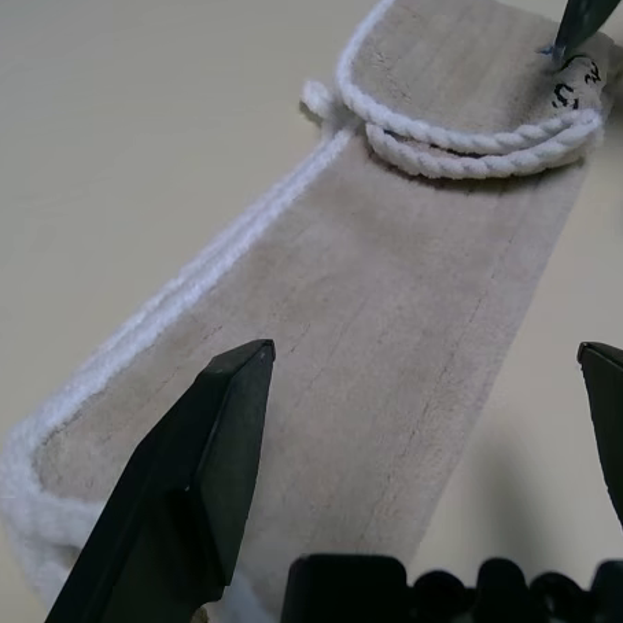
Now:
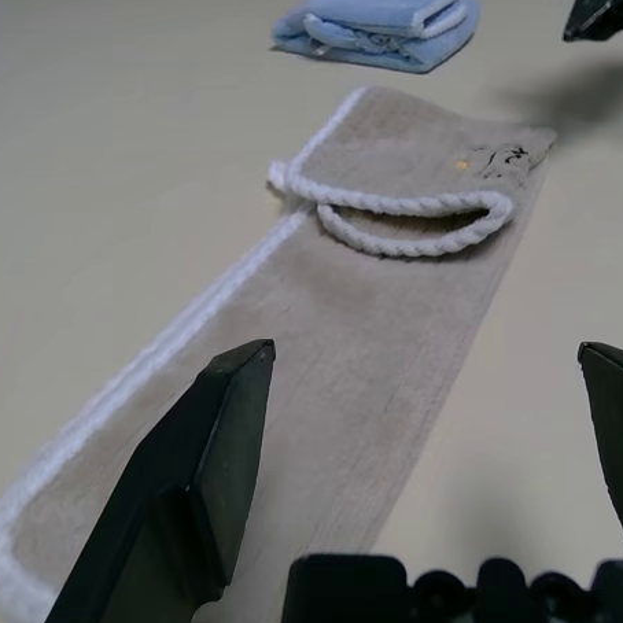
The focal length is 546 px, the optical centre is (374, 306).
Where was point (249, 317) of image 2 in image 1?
[287, 253]
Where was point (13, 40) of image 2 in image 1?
out of view
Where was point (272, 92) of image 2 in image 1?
[306, 1]
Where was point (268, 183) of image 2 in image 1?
[302, 104]
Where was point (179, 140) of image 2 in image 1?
[203, 50]
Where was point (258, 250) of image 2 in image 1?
[296, 178]
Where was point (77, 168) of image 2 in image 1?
[91, 75]
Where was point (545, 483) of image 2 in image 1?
hidden
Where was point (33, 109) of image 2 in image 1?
[40, 6]
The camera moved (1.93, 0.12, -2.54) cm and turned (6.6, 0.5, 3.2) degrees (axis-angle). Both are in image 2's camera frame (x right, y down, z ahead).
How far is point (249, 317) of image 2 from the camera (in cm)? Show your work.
In image 1: (287, 253)
Lens distortion: small
Corrected for the turn = (287, 253) rotated by (-6.6, -0.5, -3.2) degrees = (281, 321)
Shift in x = 281 − 249 = 32 px
Pixels from centre = 281 − 374 = -93 px
Depth = (focal length × move right − pixels from centre × move ahead) / shift = (546 × 1.93 − (-93) × (-2.54)) / 32 = (1053.78 − 236.22) / 32 = 817.56 / 32 = 25.5 cm
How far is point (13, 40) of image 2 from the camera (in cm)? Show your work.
In image 1: out of view, so can't triangulate
Depth ≈ 61.7 cm
